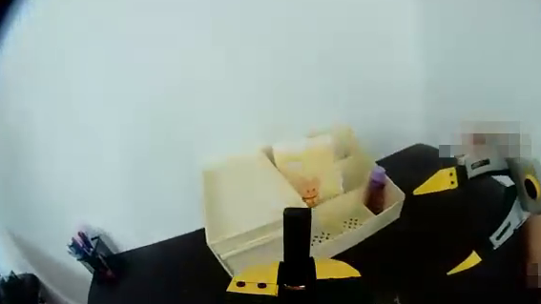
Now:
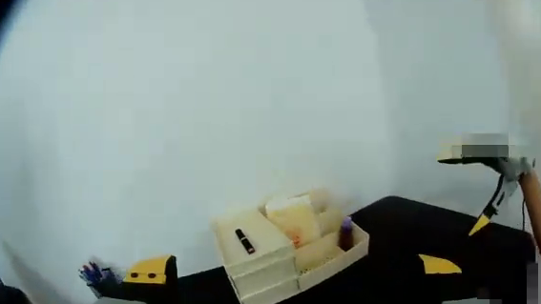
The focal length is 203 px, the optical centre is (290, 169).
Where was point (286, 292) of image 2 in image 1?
hidden
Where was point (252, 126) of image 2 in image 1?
[255, 42]
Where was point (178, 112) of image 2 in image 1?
[155, 36]
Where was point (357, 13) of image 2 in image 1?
out of view
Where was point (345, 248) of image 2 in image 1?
[375, 210]
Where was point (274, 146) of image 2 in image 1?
[285, 68]
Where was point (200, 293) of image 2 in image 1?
[193, 259]
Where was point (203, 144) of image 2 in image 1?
[188, 70]
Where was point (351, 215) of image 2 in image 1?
[379, 162]
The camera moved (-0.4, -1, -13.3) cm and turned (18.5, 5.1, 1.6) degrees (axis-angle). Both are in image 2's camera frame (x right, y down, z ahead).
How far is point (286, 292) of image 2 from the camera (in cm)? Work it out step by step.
In image 1: hidden, so can't triangulate
Depth by eye ≈ 37.5 cm
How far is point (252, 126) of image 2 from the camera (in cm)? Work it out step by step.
In image 1: (255, 42)
Lens distortion: too large to triangulate
Depth by eye ≈ 50.5 cm
